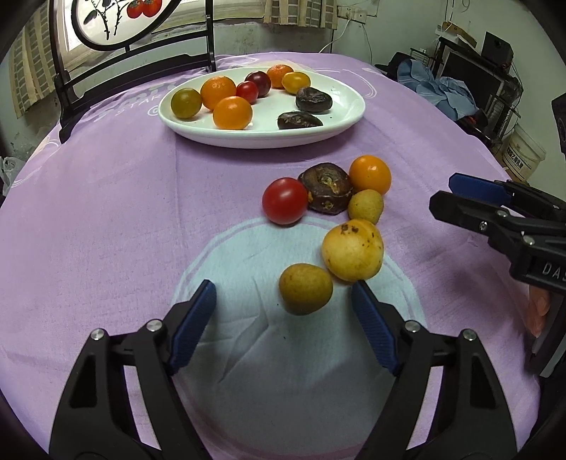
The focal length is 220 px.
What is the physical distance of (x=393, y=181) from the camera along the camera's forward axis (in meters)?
0.19

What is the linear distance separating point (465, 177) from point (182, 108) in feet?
0.95

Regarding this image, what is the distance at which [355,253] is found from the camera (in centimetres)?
10.7

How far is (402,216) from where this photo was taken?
6.33 inches

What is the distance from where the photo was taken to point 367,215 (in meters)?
0.14

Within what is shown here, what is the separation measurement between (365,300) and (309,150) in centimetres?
15.4

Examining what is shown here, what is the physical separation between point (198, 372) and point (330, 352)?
0.235 ft

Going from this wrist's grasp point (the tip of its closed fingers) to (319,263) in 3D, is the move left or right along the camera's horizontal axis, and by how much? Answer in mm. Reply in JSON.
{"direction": "right", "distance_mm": 23}

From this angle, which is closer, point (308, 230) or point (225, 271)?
point (225, 271)

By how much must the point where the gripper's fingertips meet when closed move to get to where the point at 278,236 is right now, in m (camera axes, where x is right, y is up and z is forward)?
(-0.002, 0.027, 0.013)

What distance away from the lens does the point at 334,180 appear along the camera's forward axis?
152 mm

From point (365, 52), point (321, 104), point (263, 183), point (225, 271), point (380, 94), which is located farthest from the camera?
point (365, 52)

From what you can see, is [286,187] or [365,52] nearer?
[286,187]

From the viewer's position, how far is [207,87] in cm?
20.9

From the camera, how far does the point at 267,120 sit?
0.23 meters

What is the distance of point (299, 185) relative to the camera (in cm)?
13.8

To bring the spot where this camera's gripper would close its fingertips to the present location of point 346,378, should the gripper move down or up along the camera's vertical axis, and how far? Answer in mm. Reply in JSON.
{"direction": "down", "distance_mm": 48}

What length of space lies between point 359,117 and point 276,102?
0.408 feet

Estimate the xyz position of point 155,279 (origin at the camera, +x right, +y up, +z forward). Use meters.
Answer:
(-0.081, -0.034, 0.118)

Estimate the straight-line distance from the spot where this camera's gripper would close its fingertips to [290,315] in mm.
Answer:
23

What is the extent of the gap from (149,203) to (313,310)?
0.14 m

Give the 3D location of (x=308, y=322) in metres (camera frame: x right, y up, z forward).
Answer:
(0.014, -0.054, 0.112)

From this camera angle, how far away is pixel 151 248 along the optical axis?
0.13 metres

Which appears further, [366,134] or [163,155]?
[366,134]

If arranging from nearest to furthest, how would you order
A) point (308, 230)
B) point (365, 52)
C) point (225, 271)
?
point (225, 271), point (308, 230), point (365, 52)

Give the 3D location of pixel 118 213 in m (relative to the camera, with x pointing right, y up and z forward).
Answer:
(-0.137, 0.010, 0.144)

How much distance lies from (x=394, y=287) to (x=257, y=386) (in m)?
0.10
